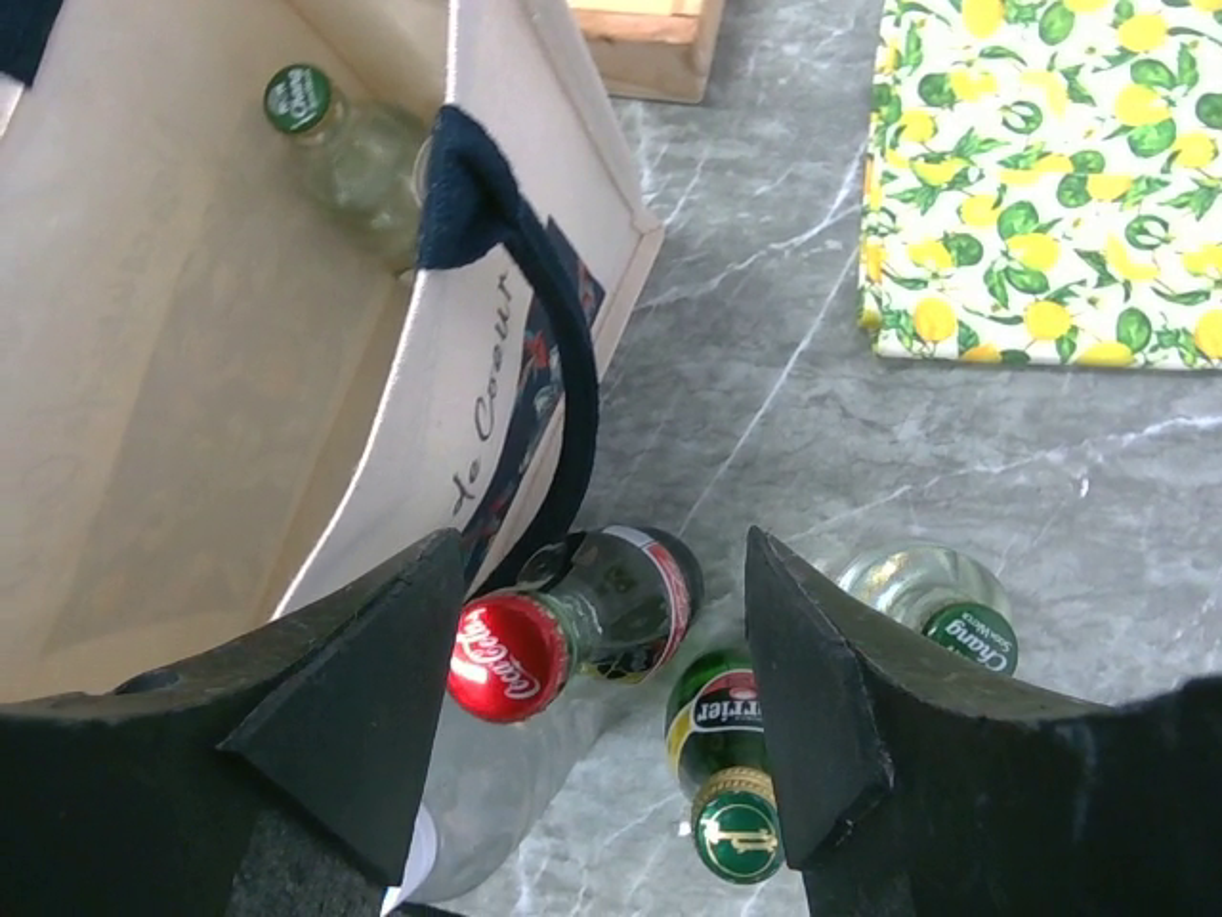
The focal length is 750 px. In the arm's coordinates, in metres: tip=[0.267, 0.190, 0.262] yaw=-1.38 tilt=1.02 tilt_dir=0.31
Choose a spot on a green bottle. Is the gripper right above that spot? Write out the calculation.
Green bottle: at (715, 725)
Where the gripper would land: (709, 551)
Error right in the picture ≈ 0.012 m
Error up in the picture ≈ -0.060 m
Picture right, in the arm's axes = (cos(yaw), sin(yaw)) = (cos(-1.38), sin(-1.38)) = (0.190, -0.982)
Picture up, in the arm's axes = (-sin(yaw), cos(yaw)) = (0.982, 0.190)
Move = error right × picture right + error up × picture up = 0.012 × (0.190, -0.982) + (-0.060) × (0.982, 0.190) = (-0.057, -0.023) m
Goal = tip + move = (0.267, 0.190) + (-0.057, -0.023) = (0.210, 0.167) m
Length of the move = √((-0.057)² + (-0.023)²) = 0.061 m
Lined up (within 0.02 m)? 0.061 ≥ 0.02, so no
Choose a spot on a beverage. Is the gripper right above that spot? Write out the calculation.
Beverage: at (930, 587)
Where the gripper would land: (709, 551)
Error right in the picture ≈ 0.083 m
Error up in the picture ≈ -0.012 m
Picture right, in the arm's axes = (cos(yaw), sin(yaw)) = (cos(-1.38), sin(-1.38)) = (0.190, -0.982)
Picture up, in the arm's axes = (-sin(yaw), cos(yaw)) = (0.982, 0.190)
Move = error right × picture right + error up × picture up = 0.083 × (0.190, -0.982) + (-0.012) × (0.982, 0.190) = (0.004, -0.084) m
Goal = tip + move = (0.267, 0.190) + (0.004, -0.084) = (0.271, 0.106) m
Length of the move = √(0.004² + (-0.084)²) = 0.084 m
Lined up (within 0.02 m)? 0.084 ≥ 0.02, so no
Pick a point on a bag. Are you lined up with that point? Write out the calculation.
Bag: at (239, 419)
Where the gripper would land: (709, 551)
Error right in the picture ≈ -0.217 m
Error up in the picture ≈ 0.061 m
Picture right, in the arm's axes = (cos(yaw), sin(yaw)) = (cos(-1.38), sin(-1.38)) = (0.190, -0.982)
Picture up, in the arm's axes = (-sin(yaw), cos(yaw)) = (0.982, 0.190)
Move = error right × picture right + error up × picture up = -0.217 × (0.190, -0.982) + 0.061 × (0.982, 0.190) = (0.019, 0.225) m
Goal = tip + move = (0.267, 0.190) + (0.019, 0.225) = (0.286, 0.415) m
Length of the move = √(0.019² + 0.225²) = 0.226 m
Lined up (within 0.02 m)? 0.226 ≥ 0.02, so no
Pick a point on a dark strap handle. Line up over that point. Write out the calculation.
Dark strap handle: at (478, 211)
Where the gripper would land: (709, 551)
Error right in the picture ≈ -0.031 m
Error up in the picture ≈ 0.076 m
Picture right, in the arm's axes = (cos(yaw), sin(yaw)) = (cos(-1.38), sin(-1.38)) = (0.190, -0.982)
Picture up, in the arm's axes = (-sin(yaw), cos(yaw)) = (0.982, 0.190)
Move = error right × picture right + error up × picture up = -0.031 × (0.190, -0.982) + 0.076 × (0.982, 0.190) = (0.069, 0.045) m
Goal = tip + move = (0.267, 0.190) + (0.069, 0.045) = (0.336, 0.235) m
Length of the move = √(0.069² + 0.045²) = 0.082 m
Lined up before the move (within 0.02 m)? 0.082 ≥ 0.02, so no
